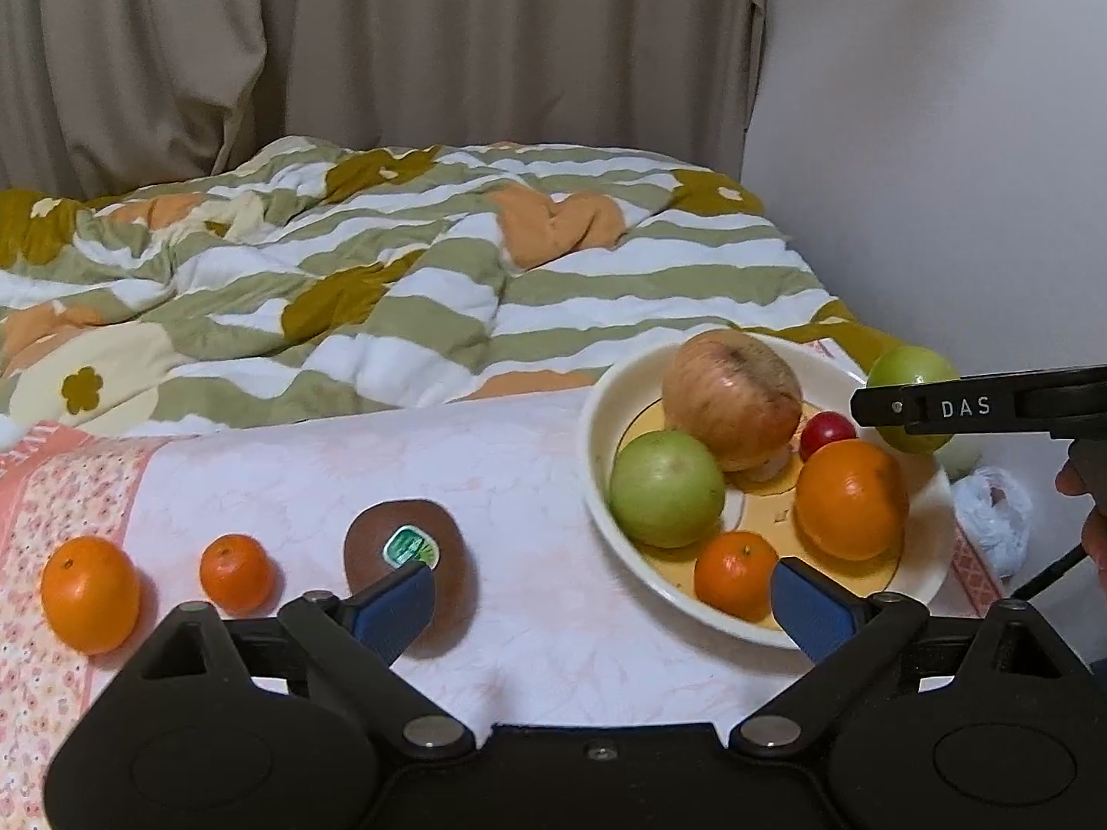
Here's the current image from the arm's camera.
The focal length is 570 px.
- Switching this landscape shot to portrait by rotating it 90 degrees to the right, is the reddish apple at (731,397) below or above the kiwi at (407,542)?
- below
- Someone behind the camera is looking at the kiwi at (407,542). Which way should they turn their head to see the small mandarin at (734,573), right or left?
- right
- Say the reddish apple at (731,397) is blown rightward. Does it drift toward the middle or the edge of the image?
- the edge
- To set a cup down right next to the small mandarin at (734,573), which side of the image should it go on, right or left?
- right
